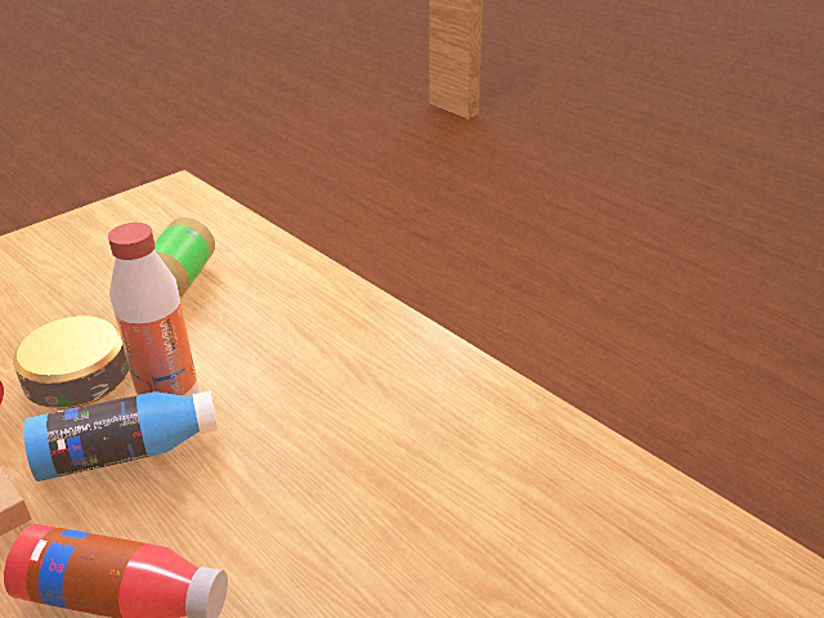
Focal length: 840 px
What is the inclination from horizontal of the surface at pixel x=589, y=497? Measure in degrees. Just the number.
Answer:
0
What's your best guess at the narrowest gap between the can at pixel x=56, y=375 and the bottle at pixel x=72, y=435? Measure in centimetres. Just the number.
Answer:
4
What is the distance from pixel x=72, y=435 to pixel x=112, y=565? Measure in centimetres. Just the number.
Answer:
13
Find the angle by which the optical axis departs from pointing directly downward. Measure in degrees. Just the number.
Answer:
54
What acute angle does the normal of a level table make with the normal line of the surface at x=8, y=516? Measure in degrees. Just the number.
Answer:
89
